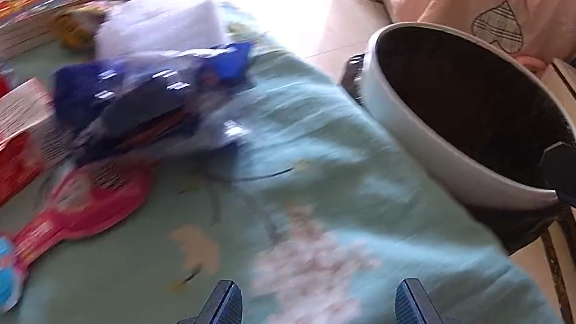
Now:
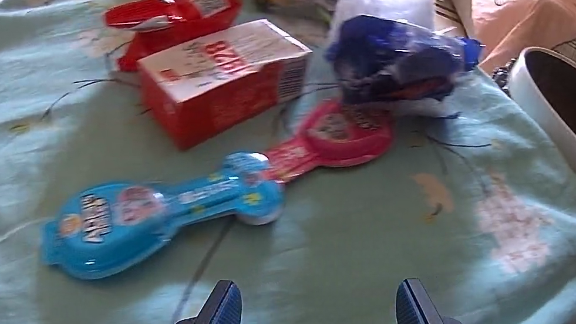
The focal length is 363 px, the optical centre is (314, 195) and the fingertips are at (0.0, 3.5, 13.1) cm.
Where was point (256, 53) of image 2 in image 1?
[14, 123]
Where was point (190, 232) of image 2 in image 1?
out of view
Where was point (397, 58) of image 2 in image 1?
[105, 107]
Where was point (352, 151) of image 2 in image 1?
[93, 217]
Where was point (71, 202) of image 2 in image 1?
out of view
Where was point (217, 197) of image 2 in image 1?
out of view
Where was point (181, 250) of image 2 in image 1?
out of view
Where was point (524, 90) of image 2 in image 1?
[373, 83]
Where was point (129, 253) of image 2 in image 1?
out of view
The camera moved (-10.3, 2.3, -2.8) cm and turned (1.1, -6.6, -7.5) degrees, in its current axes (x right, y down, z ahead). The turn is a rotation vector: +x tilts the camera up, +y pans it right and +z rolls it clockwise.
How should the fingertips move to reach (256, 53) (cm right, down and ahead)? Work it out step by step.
Match in image 1: (14, 123)
Lens distortion: too large to triangulate
Depth ≈ 18.5 cm
Right of the camera ≈ -3.2 cm
Down from the camera ≈ -7.7 cm
Offset = (right, down, depth) − fingertips = (-3.2, -7.7, 18.5) − (0.0, 3.5, 13.1) = (-3.2, -11.2, 5.4) cm
Would closing now pinch that exact spot? no
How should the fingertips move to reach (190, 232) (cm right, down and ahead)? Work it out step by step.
Match in image 1: out of view, so can't triangulate
Depth ≈ 14.6 cm
Right of the camera ≈ -5.2 cm
Down from the camera ≈ 1.5 cm
Offset = (right, down, depth) − fingertips = (-5.2, 1.5, 14.6) − (0.0, 3.5, 13.1) = (-5.2, -2.0, 1.5) cm
Would closing now pinch that exact spot? no
